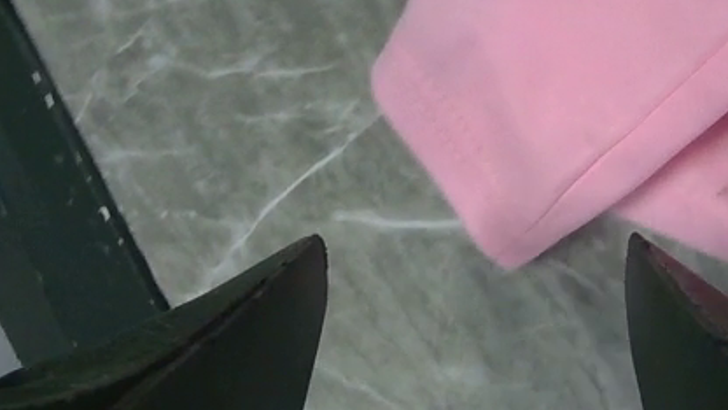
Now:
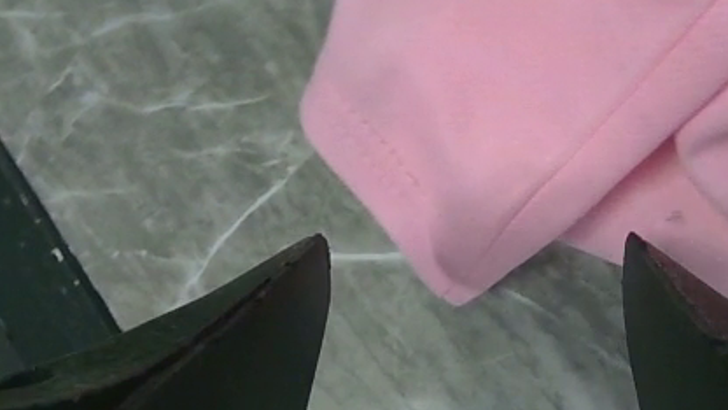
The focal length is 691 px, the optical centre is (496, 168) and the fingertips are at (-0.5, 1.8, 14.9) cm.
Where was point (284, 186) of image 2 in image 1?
[342, 152]
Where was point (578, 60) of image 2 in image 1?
[648, 35]
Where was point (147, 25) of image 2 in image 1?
out of view
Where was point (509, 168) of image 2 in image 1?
[571, 138]
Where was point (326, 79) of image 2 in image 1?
[402, 47]
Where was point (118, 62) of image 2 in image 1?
[190, 27]
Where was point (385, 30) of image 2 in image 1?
[463, 5]
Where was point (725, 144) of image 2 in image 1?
out of view
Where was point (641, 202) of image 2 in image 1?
[695, 175]
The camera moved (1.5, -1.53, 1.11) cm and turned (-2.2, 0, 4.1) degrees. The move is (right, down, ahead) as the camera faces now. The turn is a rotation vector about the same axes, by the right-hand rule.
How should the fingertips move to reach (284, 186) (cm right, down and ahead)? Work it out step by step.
In image 1: (342, 152)
Lens distortion: small
Without the rotation = (342, 152) rotated by (2.2, 0, -4.1) degrees = (340, 137)
Shift in x = 340 - 284 = 56 px
Pixels from centre = 340 - 496 = -156 px
Depth = (focal length · move right - pixels from centre · move ahead) / shift = (691 · 1.5 - (-156) · 1.11) / 56 = (1036.5 - (-173.16)) / 56 = 1209.66 / 56 = 21.6 cm
Right of the camera = (x - centre x) · depth / focal length = (284 - 496) · 21.6 / 691 = -6.6 cm
Down from the camera = (y - centre y) · depth / focal length = (186 - 168) · 21.6 / 691 = 0.6 cm
Offset = (right, down, depth) - fingertips = (-6.6, 0.6, 21.6) - (-0.5, 1.8, 14.9) = (-6.1, -1.2, 6.7) cm
Between the fingers? no
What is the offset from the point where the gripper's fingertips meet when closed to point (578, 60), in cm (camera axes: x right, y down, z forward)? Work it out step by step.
In image 1: (648, 35)
Lens distortion: small
Without the rotation = (648, 35) rotated by (2.2, 0, -4.1) degrees = (638, -3)
Shift in y = -3 - 60 = -63 px
Pixels from centre = -3 - 168 = -171 px
Depth = (focal length · move down - pixels from centre · move ahead) / shift = (691 · (-1.53) - (-171) · 1.11) / (-63) = (-1057.23 - (-189.81)) / (-63) = -867.42 / (-63) = 13.8 cm
Right of the camera = (x - centre x) · depth / focal length = (578 - 496) · 13.8 / 691 = 1.6 cm
Down from the camera = (y - centre y) · depth / focal length = (60 - 168) · 13.8 / 691 = -2.2 cm
Offset = (right, down, depth) - fingertips = (1.6, -2.2, 13.8) - (-0.5, 1.8, 14.9) = (2.1, -4.0, -1.1) cm
Between the fingers? no
